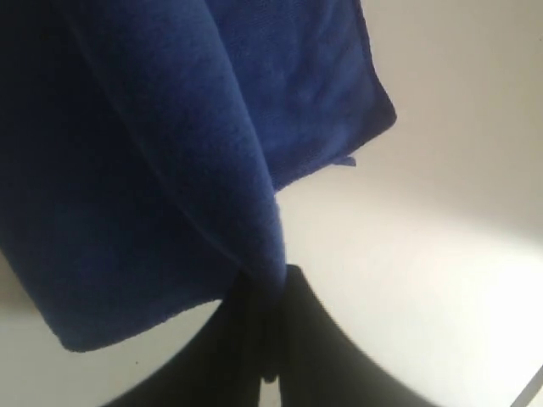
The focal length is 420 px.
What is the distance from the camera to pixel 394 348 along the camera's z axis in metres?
0.309

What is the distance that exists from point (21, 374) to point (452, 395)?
36.0 centimetres

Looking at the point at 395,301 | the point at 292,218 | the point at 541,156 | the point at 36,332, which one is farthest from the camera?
the point at 541,156

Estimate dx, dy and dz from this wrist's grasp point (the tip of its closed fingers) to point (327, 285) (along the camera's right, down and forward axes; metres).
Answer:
(0.035, 0.028, 0.133)

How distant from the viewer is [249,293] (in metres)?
0.097

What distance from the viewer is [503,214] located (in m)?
0.374

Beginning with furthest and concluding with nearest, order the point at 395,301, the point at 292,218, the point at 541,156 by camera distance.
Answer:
the point at 541,156
the point at 395,301
the point at 292,218

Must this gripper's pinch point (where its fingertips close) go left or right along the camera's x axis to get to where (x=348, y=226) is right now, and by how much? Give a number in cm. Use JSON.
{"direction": "right", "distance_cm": 4.8}

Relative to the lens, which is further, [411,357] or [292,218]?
[411,357]

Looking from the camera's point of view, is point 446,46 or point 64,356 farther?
point 446,46

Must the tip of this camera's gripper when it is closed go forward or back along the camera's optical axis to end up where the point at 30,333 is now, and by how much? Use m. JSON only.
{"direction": "forward", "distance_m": 0.037}

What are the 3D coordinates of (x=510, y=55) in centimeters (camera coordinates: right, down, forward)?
(18.8, -10.3, 33.0)

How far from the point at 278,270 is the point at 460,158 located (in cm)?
25.3

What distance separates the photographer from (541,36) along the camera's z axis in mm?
356

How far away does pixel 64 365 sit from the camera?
0.166 meters

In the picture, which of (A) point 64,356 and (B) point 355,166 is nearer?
(A) point 64,356

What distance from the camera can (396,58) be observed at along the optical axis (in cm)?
25.2

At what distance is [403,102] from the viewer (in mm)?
263

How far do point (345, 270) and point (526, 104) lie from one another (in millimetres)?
234

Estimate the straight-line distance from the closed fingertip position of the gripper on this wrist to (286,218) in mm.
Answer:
105

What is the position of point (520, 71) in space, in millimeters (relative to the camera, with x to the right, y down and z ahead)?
(204, -94, 345)

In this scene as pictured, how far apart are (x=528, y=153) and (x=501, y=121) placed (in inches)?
2.58

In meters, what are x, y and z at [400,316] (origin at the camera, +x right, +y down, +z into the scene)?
(0.095, 0.095, 0.307)

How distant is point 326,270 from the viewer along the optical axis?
250mm

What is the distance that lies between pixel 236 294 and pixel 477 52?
28.5 centimetres

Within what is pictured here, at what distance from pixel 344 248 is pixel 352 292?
33 mm

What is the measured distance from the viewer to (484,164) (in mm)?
338
